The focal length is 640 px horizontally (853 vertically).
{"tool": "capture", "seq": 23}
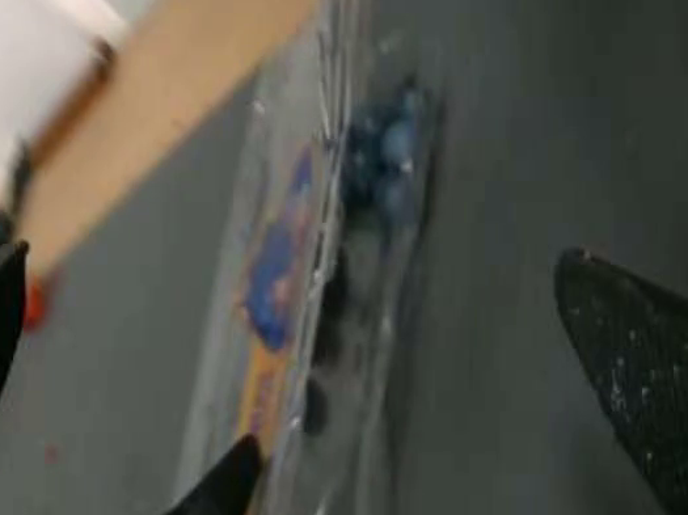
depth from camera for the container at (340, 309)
Roughly 29.3cm from the viewpoint.
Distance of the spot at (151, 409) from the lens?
It's 36.6cm away.
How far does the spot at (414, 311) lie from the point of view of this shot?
The depth is 26.5cm.
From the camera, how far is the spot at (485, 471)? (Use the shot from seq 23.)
It's 21.9cm away.
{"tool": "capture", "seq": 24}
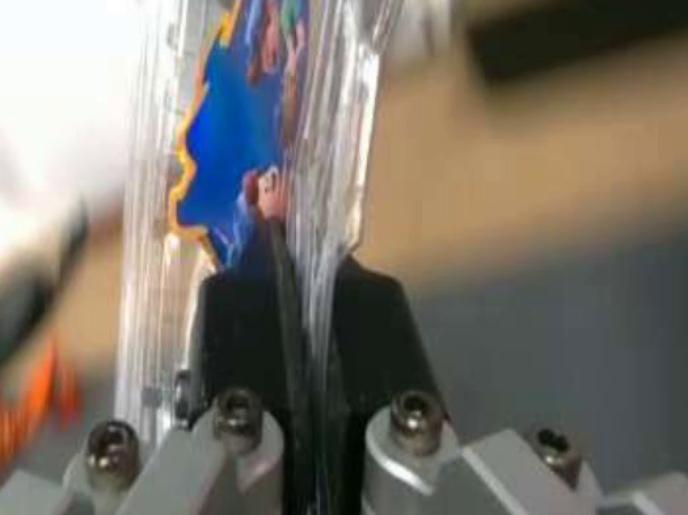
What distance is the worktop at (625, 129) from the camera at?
The worktop at (625, 129) sits about 46.1cm away.
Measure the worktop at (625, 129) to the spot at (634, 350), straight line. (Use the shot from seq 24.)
Looks like 15.5cm.
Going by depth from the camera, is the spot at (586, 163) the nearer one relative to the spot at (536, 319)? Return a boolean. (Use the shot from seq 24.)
False
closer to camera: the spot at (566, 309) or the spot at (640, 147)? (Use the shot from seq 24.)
The spot at (566, 309) is closer.
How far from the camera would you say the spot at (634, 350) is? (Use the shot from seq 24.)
Roughly 35.0cm.
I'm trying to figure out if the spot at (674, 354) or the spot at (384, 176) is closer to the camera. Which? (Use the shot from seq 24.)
Looks like the spot at (674, 354).
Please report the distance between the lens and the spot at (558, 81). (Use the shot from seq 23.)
Looks like 26.3cm.
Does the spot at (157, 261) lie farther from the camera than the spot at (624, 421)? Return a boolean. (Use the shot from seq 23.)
True
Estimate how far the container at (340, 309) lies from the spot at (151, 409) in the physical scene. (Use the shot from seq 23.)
That's roughly 14.2cm.
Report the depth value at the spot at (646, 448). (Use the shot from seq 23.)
Looks like 10.4cm.
